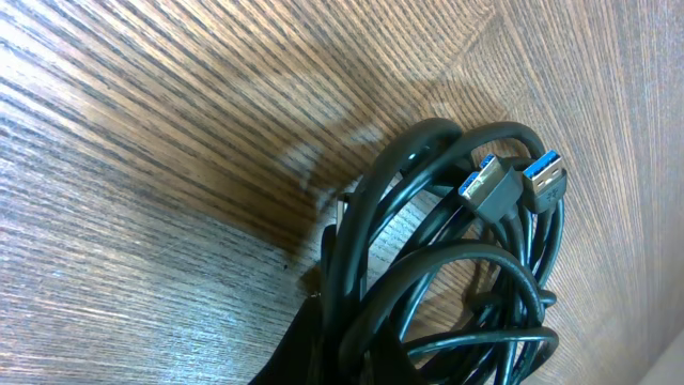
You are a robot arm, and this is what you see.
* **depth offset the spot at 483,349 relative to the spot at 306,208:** 40 mm.
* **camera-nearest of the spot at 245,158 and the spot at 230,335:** The spot at 245,158.
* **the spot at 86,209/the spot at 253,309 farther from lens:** The spot at 253,309.
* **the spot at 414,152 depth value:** 89 mm.
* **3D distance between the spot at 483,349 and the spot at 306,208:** 100 mm.
